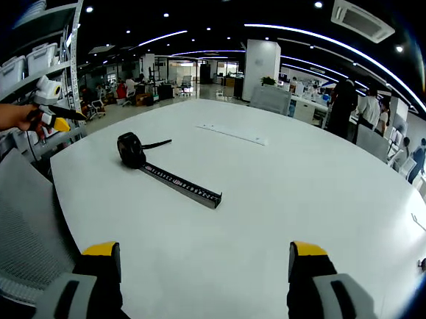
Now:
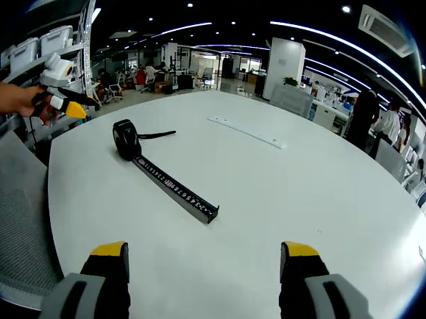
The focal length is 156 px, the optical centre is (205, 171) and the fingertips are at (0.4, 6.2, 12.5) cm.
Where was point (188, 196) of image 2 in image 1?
[195, 189]
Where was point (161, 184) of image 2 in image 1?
[170, 183]
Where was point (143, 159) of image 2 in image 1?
[149, 166]
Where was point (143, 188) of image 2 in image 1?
[153, 191]
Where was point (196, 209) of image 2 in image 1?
[203, 198]
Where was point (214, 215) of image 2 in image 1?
[219, 201]
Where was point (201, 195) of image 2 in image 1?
[205, 187]
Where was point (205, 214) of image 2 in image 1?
[212, 200]
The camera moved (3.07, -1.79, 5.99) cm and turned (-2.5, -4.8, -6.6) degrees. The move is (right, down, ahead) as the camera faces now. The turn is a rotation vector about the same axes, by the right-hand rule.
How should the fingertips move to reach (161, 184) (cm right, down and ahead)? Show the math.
Same point in image 1: (170, 183)
Lens distortion: small
Corrected for the turn = (170, 183) rotated by (2.5, 4.8, 6.6) degrees = (183, 173)
Disparity in x = 183 - 161 = 22 px
Pixels from centre = 183 - 205 = -22 px
Depth = (focal length * move right - pixels from centre * move ahead) / disparity = (156 * 3.07 - (-22) * 5.99) / 22 = (478.92 - (-131.78)) / 22 = 610.7 / 22 = 27.8 cm
Right of the camera ≈ -8.1 cm
Down from the camera ≈ 2.3 cm
From the fingertips = (right, down, depth) - fingertips = (-8.1, 2.3, 27.8) - (0.4, 6.2, 12.5) = (-8.5, -3.9, 15.3) cm
Between the fingers? no
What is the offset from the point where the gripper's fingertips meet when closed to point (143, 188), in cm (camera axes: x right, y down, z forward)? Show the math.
Same point in image 1: (153, 191)
Lens distortion: too large to triangulate
Estimated depth ≈ 27.0 cm
Right of the camera ≈ -11.5 cm
Down from the camera ≈ 3.1 cm
From the fingertips = (right, down, depth) - fingertips = (-11.5, 3.1, 27.0) - (0.4, 6.2, 12.5) = (-11.9, -3.1, 14.5) cm
Between the fingers? no
